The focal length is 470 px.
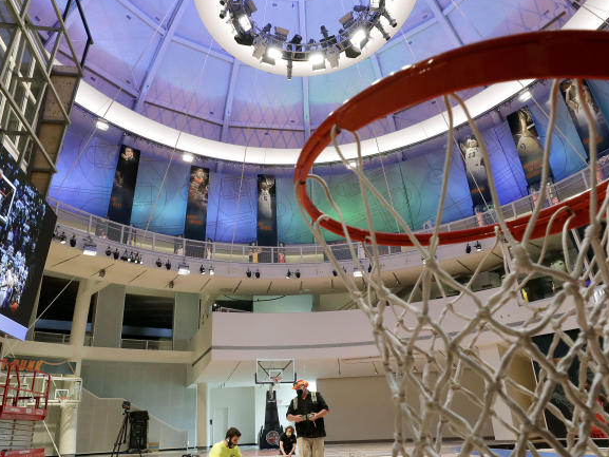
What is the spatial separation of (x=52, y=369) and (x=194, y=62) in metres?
11.9

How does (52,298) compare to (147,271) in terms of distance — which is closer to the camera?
(147,271)

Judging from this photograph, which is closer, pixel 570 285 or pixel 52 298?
pixel 570 285

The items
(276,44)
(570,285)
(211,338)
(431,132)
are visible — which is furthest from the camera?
(431,132)

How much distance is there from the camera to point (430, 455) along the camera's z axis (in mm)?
1622

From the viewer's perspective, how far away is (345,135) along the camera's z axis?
2.29 meters

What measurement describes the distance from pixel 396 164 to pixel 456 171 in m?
2.63

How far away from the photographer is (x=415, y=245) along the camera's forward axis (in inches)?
87.4

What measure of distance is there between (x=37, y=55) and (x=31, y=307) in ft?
17.0

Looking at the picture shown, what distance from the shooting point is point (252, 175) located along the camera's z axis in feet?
65.8

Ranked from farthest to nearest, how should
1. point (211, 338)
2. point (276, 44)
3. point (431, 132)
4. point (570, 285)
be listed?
point (431, 132), point (211, 338), point (276, 44), point (570, 285)

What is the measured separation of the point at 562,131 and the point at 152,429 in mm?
17272

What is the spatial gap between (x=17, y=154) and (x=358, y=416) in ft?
46.8

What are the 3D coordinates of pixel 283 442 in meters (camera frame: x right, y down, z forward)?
(-0.44, 4.38, 9.30)

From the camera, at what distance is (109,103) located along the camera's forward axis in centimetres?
1488

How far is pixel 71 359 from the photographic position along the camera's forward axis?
1589 cm

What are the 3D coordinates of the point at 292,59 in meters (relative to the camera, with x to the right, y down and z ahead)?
(-0.30, -4.16, 11.89)

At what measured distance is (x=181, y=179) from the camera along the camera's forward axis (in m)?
18.9

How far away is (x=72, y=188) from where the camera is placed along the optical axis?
16484 millimetres

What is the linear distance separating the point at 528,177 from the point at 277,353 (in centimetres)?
1015

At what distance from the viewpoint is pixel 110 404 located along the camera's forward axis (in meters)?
15.8

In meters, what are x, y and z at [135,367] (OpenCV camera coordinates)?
(-6.54, 5.41, 17.66)

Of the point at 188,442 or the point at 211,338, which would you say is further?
the point at 188,442
